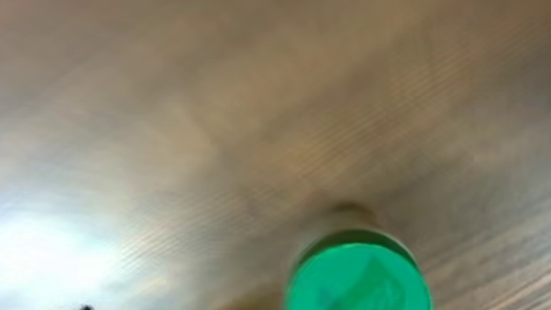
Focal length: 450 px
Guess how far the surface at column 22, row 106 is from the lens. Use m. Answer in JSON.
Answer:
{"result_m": 0.304}
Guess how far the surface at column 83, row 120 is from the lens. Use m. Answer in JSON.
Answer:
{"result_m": 0.300}
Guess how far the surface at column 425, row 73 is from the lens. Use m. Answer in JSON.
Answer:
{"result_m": 0.270}
